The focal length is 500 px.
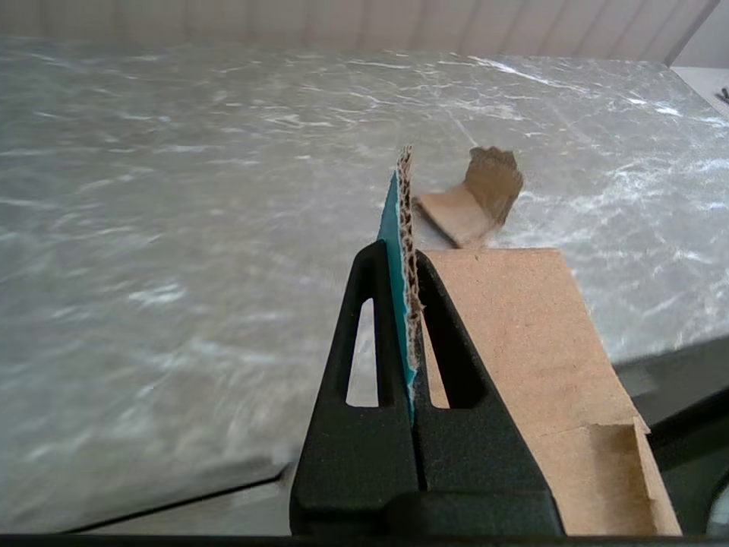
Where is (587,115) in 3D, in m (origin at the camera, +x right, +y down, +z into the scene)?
(0.325, -0.230, 0.735)

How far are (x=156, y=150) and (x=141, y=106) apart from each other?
74 millimetres

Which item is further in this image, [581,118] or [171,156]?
[581,118]

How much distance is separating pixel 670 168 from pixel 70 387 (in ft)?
2.485

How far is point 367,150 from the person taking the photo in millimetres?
565

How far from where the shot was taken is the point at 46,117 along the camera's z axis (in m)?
0.476

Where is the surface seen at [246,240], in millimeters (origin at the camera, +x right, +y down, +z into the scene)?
(-107, -30, 442)

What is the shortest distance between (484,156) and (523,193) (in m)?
0.082

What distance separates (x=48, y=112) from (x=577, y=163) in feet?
2.006

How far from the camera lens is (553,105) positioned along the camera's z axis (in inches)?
28.83

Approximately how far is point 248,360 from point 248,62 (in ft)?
1.365

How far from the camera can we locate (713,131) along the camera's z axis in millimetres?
798

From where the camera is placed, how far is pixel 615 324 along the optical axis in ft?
1.594

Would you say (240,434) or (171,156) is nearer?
(240,434)

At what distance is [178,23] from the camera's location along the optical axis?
23.10 inches

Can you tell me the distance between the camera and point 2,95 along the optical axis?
18.87 inches

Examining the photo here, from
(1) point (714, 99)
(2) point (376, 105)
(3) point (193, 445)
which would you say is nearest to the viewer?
(3) point (193, 445)

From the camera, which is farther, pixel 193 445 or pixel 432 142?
pixel 432 142

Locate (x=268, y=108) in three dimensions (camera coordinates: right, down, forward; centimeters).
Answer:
(-11.2, -19.0, 56.9)

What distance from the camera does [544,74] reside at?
785 mm

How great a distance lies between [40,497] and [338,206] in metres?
0.337

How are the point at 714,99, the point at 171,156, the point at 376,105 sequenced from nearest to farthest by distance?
1. the point at 171,156
2. the point at 376,105
3. the point at 714,99

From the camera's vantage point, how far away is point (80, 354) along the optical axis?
341mm
